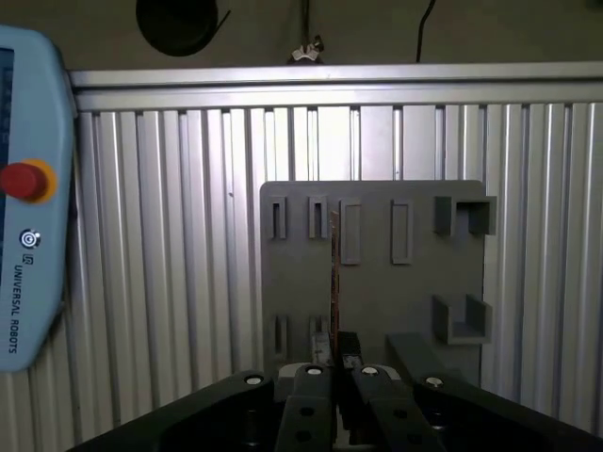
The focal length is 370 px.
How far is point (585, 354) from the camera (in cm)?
36.1
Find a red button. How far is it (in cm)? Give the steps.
Pixel: (24, 181)
Edge pixels: (23, 163), (23, 199)
Span in the image = 199 - 163 = 36 px
True span: about 2.8 cm
Depth = focal length * true span / span in the image = 370 * 2.8 / 36 = 28.8 cm
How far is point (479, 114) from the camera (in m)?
0.34
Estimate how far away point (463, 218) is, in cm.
34.2
